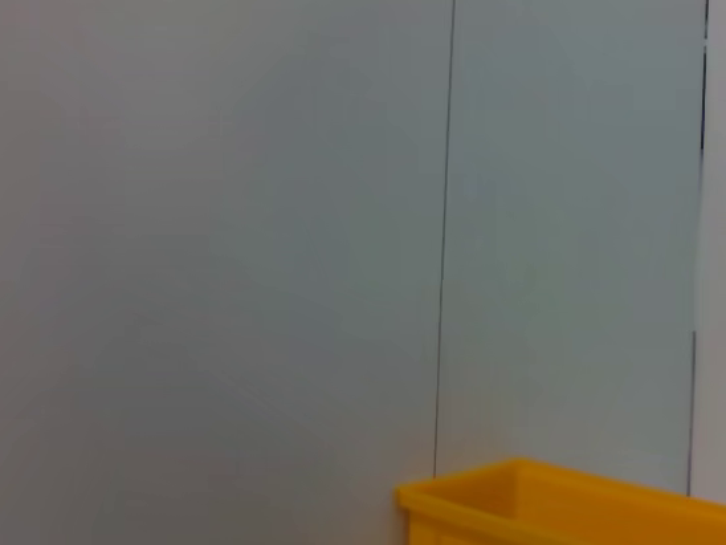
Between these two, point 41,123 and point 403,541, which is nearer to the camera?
point 41,123

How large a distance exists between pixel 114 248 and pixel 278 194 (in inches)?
4.07

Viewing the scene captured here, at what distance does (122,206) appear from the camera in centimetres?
38.6

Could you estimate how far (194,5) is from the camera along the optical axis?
412 millimetres

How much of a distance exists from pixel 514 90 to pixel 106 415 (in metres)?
0.38

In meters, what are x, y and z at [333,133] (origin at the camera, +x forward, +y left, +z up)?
(0.480, 0.018, 0.083)

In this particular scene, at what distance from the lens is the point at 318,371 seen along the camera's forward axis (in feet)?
1.56

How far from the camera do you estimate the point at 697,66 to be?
816 millimetres

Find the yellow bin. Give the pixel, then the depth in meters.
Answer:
(591, 523), 0.559 meters

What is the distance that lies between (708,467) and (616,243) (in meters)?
0.27

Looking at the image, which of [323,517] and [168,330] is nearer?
[168,330]

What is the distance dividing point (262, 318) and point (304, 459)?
8.8 cm

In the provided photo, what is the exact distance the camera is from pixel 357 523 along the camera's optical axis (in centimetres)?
49.9

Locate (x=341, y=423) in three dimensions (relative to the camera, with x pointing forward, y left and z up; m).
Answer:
(0.489, 0.013, -0.091)

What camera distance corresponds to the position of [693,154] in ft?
2.69

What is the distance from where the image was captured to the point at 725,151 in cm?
80.7

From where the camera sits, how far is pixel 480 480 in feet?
1.87

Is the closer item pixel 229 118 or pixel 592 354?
pixel 229 118
